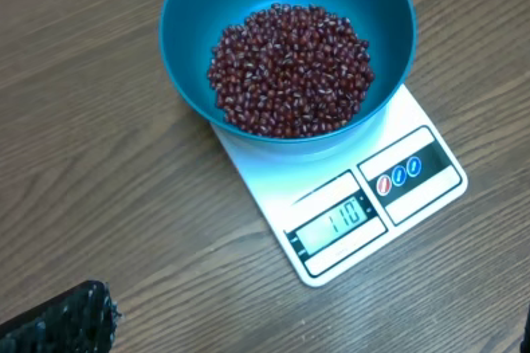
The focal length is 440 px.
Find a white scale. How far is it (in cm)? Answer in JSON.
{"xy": [346, 191], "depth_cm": 33.4}
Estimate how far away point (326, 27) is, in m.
0.35
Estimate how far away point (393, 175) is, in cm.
34.0
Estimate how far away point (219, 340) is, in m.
0.31
